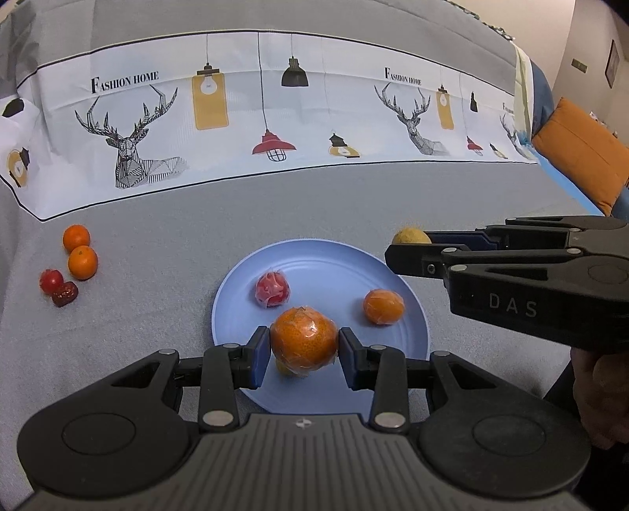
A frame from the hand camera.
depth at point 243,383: 98 mm
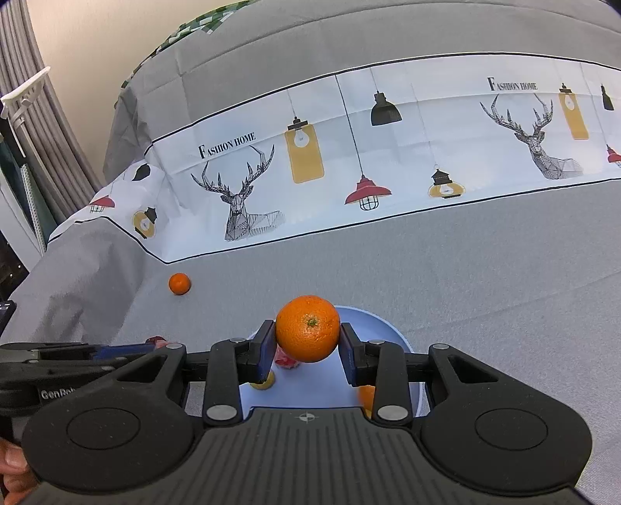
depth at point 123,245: 463 mm
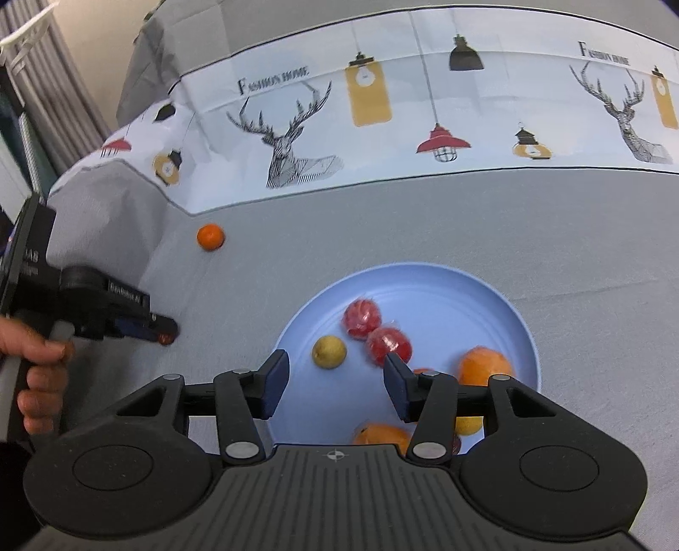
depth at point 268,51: 426 mm
